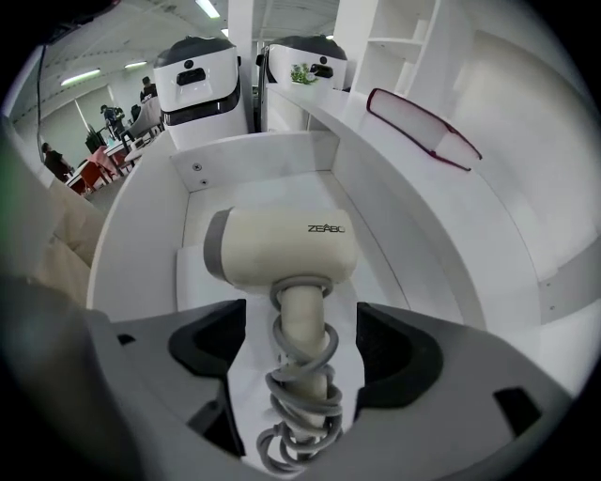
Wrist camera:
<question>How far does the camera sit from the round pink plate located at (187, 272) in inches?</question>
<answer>round pink plate not visible</answer>
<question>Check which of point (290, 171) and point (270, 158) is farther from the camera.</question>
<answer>point (290, 171)</answer>
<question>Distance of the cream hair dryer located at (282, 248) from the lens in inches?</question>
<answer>about 3.5 inches</answer>
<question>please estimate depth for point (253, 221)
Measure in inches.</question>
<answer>about 3.6 inches</answer>
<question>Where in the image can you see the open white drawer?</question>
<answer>(254, 154)</answer>
